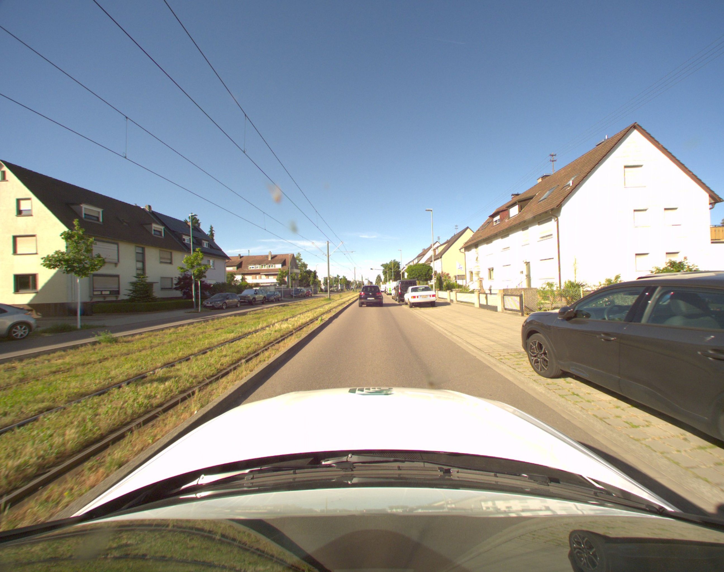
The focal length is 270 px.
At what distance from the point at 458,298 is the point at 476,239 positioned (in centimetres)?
1397

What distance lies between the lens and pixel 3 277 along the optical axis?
67.3ft

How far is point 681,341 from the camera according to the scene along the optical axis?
7.48 ft

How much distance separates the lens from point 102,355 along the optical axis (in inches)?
260

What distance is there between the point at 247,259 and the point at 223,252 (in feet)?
128

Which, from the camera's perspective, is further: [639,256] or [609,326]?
[639,256]

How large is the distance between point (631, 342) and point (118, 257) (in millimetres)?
33133

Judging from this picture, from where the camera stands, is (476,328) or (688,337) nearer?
(688,337)

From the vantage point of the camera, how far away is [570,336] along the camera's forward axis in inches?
138

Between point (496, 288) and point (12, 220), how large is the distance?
40.1 m

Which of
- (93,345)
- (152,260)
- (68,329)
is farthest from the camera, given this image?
(152,260)

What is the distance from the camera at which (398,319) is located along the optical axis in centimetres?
1200

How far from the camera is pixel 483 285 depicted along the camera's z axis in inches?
1161

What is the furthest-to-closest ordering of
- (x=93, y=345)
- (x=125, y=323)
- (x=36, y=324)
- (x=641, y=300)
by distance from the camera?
1. (x=125, y=323)
2. (x=36, y=324)
3. (x=93, y=345)
4. (x=641, y=300)

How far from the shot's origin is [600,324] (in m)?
3.10

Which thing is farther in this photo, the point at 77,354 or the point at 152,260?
the point at 152,260

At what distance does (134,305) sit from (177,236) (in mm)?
16550

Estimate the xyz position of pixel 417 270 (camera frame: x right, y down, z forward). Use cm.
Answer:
(733, -199, 3930)

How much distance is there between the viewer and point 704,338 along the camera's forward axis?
2.11 m

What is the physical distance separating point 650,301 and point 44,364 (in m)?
10.4

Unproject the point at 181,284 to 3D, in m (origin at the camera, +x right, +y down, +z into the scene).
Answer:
(-20.45, 0.03, 29.76)

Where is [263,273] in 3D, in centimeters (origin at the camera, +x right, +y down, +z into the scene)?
(-2853, -311, 7457)

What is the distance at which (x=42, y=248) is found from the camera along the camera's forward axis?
20.4m
